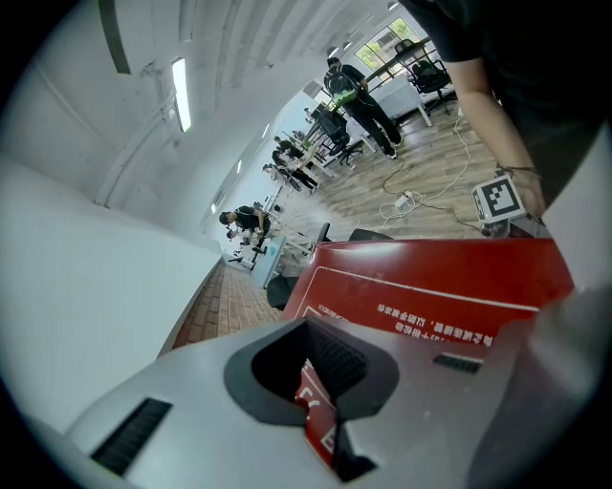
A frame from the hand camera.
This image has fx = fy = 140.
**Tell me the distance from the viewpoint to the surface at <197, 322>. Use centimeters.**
Approximately 50.3 centimeters

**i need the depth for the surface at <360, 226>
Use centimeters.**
Approximately 186.8 centimeters

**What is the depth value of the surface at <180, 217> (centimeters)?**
Approximately 234.8 centimeters

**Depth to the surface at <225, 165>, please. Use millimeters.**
Approximately 2574 millimeters

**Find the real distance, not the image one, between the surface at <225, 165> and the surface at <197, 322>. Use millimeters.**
Approximately 3135 millimeters

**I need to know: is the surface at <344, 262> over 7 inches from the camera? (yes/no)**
No

